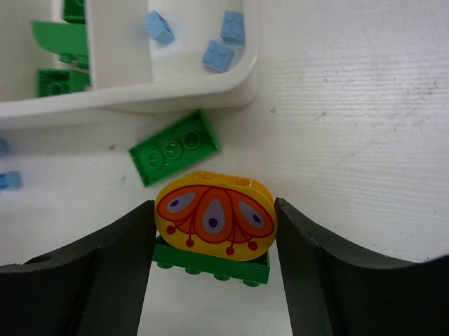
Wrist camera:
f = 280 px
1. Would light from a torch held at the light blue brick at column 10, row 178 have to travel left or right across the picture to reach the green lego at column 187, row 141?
Right
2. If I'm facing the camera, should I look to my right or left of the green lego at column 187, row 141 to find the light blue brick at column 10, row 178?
Right
